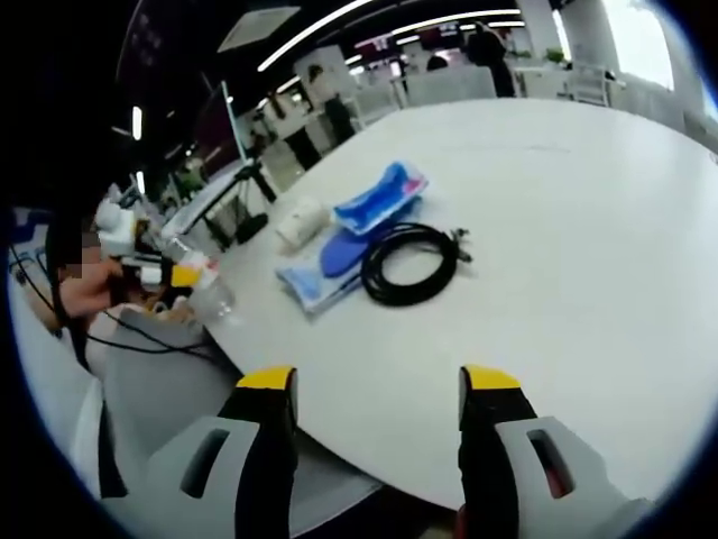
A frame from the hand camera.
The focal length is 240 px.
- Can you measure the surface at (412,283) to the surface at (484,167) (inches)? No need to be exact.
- 11 in
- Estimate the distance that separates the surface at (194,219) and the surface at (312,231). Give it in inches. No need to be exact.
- 12 in
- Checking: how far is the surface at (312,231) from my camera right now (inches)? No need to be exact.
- 15 in
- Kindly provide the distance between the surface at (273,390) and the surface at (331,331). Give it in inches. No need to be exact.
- 7 in
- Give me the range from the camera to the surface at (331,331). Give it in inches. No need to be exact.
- 10 in
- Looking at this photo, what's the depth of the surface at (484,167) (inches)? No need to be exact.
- 14 in
